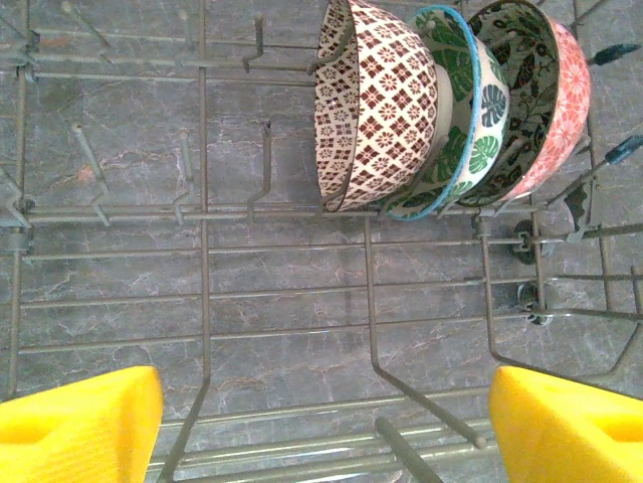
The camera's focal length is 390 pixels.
distance camera pixel (18, 126)
[inches] Round it. Tell me briefly. -> Depth: 10 in.
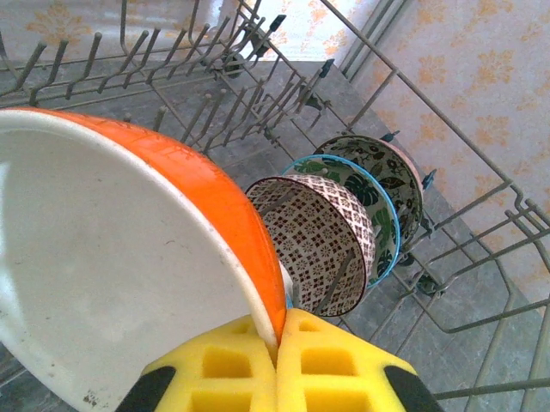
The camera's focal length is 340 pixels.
distance camera pixel (223, 352)
[inches] Round it. Tell me briefly. -> Depth: 3 in.
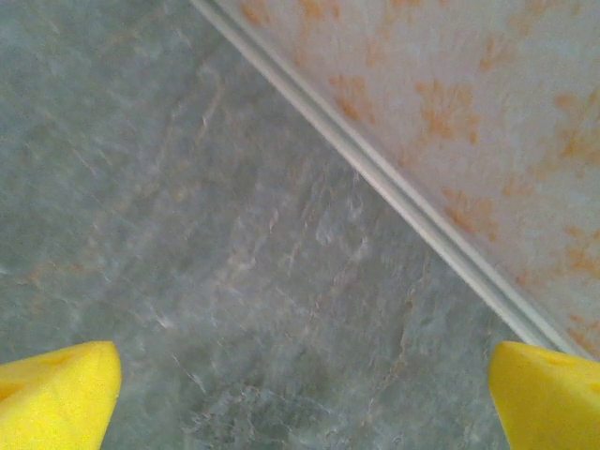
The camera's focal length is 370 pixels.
distance camera pixel (406, 192)
[inches] Round it. Tell me briefly. -> Depth: 12 in.
